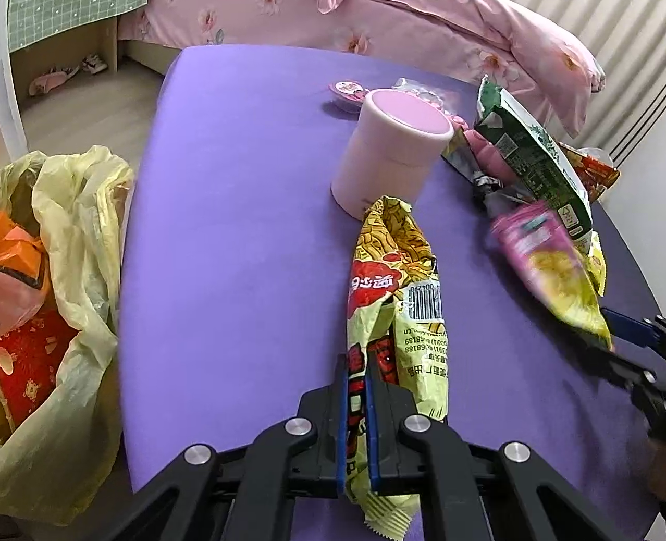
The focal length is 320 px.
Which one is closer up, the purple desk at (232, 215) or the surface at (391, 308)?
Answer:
The surface at (391, 308) sits closer.
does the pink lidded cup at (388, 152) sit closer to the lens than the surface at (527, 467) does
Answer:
No
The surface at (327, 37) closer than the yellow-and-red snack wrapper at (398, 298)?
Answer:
No
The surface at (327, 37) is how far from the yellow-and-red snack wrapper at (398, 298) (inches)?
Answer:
The distance is about 29.8 inches.
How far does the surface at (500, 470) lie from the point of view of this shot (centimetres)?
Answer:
Roughly 5.5 centimetres.
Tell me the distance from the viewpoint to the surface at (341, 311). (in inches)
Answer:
5.9 inches.
